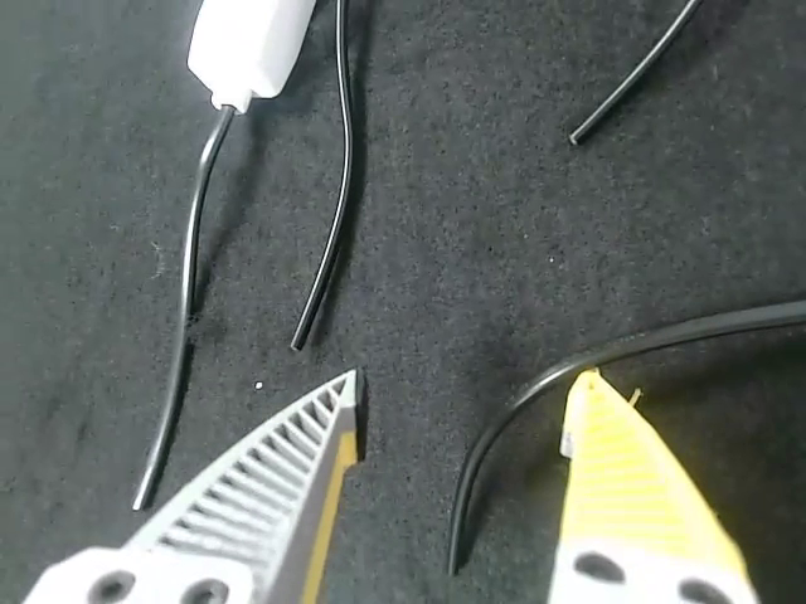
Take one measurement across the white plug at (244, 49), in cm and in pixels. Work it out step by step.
Actual size ~ 3.3 cm
Endpoints: (192, 38), (295, 60)
Apparent size = sqrt((295 - 192)**2 + (60 - 38)**2) = 105 px
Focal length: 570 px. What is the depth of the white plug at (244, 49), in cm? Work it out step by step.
Distance = focal length * actual size / apparent size = 570 * 3.3 / 105 = 17.9 cm
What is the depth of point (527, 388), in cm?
14.3
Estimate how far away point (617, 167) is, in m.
0.146
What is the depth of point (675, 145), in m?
0.142
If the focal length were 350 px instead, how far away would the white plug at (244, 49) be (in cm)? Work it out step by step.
Distance = focal length * actual size / apparent size = 350 * 3.3 / 105 = 11.0 cm
